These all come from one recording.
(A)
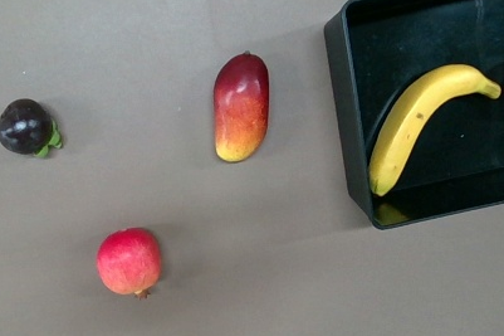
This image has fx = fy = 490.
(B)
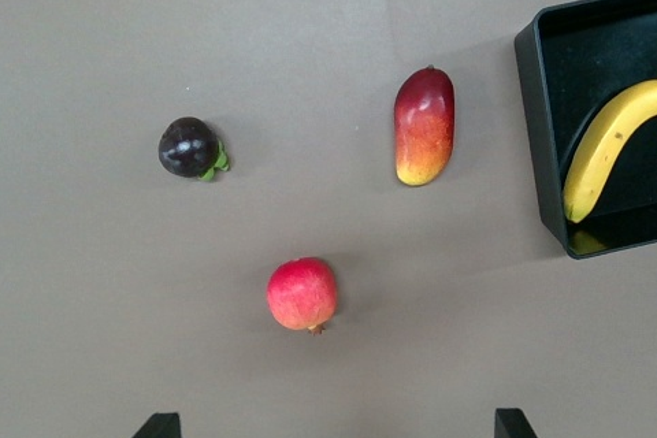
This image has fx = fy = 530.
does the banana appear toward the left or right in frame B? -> right
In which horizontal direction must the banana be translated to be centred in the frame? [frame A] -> left
